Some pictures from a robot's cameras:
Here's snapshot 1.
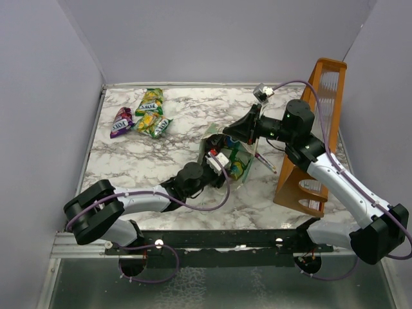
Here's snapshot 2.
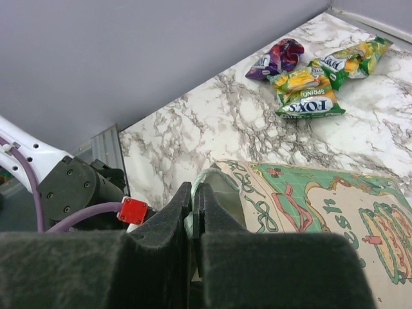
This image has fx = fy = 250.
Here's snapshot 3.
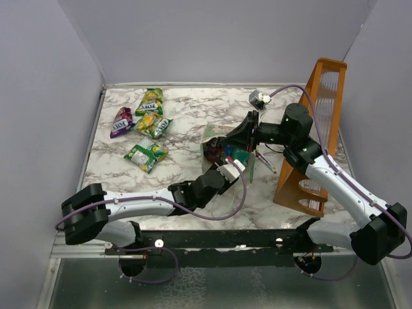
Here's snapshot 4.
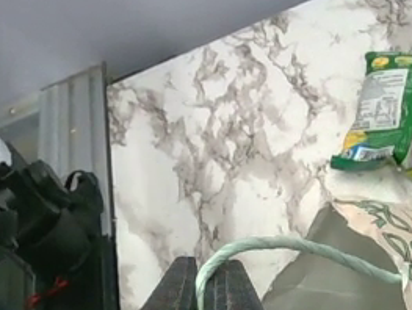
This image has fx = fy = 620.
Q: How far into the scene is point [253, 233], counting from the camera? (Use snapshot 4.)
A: I'd say 0.55 m.
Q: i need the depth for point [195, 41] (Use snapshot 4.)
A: 0.80 m.
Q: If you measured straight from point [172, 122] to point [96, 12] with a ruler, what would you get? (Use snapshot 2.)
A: Somewhere around 0.31 m.
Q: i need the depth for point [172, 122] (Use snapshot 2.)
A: Depth: 0.70 m.
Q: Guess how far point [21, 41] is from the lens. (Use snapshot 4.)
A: Its depth is about 0.77 m.
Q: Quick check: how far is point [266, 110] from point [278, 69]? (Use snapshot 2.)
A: They're about 0.10 m apart.
